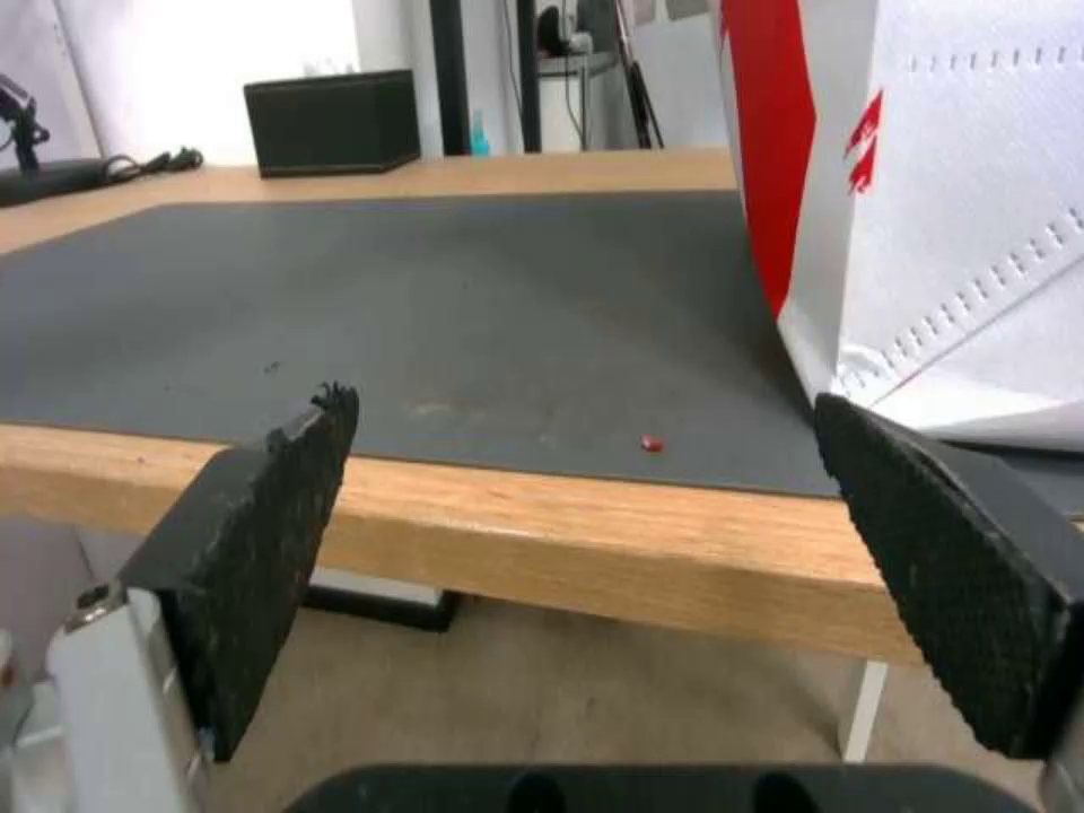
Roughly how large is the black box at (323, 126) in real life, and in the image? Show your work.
Real size ≈ 22.8 cm
Opposite edges: (253, 133), (416, 118)
Size in pixels = sqrt((416 - 253)^2 + (133 - 118)^2) = 164 px
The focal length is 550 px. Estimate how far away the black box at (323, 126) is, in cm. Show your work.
Depth = focal length * real size / size in pixels = 550 * 22.8 / 164 = 76.5 cm
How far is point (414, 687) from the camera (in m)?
1.145
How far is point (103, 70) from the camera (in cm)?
94.6
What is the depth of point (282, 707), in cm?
113.9
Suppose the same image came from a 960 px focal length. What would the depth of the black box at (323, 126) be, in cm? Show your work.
Depth = focal length * real size / size in pixels = 960 * 22.8 / 164 = 133.5 cm
